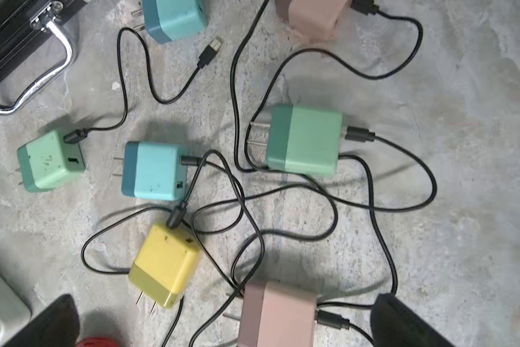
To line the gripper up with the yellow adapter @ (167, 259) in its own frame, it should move 4.0 centimetres to the left and 7.9 centimetres down.
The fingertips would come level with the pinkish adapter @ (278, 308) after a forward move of 6.4 centimetres.
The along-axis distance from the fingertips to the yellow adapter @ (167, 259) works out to 9.6 centimetres.
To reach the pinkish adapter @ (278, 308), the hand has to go right.
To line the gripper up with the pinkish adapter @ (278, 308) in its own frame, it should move 3.7 centimetres to the right and 8.6 centimetres down.
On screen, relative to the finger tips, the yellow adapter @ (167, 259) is higher.
